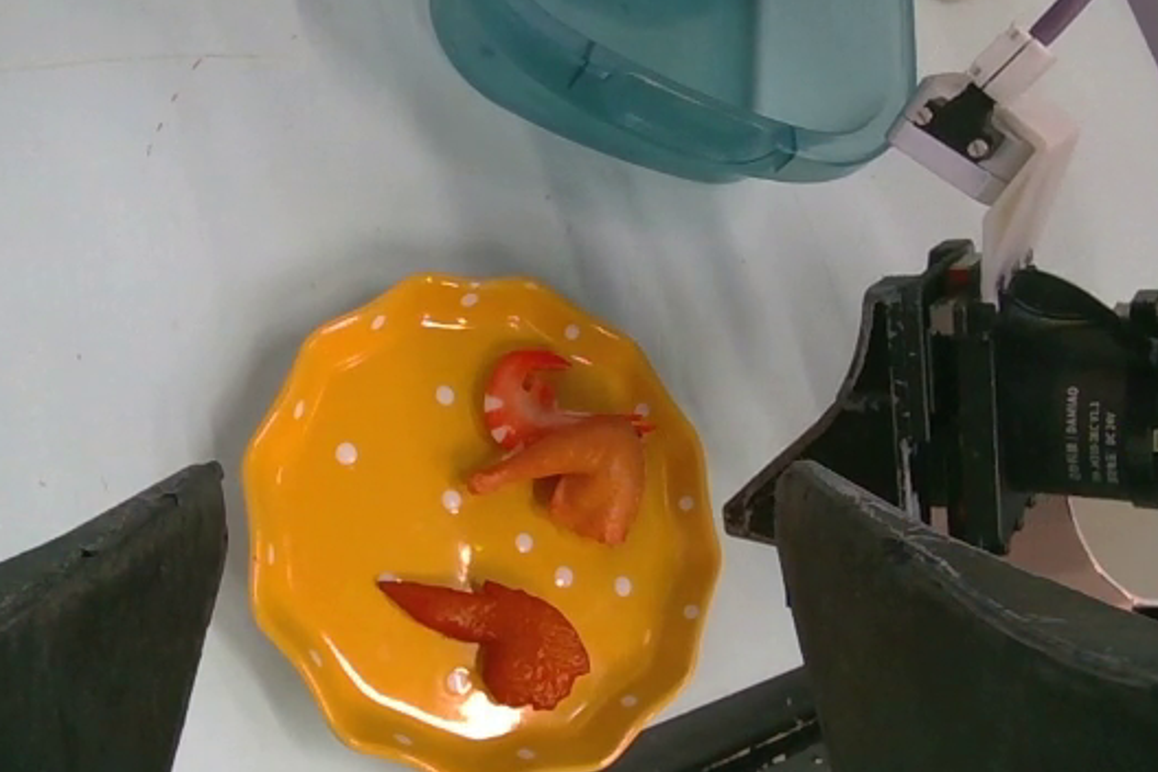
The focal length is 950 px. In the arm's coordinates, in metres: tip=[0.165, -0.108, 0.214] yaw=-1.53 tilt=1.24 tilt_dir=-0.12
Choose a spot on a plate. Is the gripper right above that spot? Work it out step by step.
Plate: pixel (369, 444)
Spot straight below the gripper: (270, 603)
Offset right in the picture ≈ 0.036 m
Offset up in the picture ≈ 0.062 m
Picture right, in the arm's axes = (cos(yaw), sin(yaw)) = (cos(-1.53), sin(-1.53)) = (0.041, -0.999)
Picture up, in the arm's axes = (-sin(yaw), cos(yaw)) = (0.999, 0.041)
Move = offset right * picture right + offset up * picture up = 0.036 * (0.041, -0.999) + 0.062 * (0.999, 0.041) = (0.063, -0.033) m
Target = tip + move = (0.165, -0.108) + (0.063, -0.033) = (0.228, -0.141) m
Distance to move = sqrt(0.063^2 + (-0.033)^2) = 0.071 m
Lined up (within 0.02 m)? 0.071 >= 0.02, so no
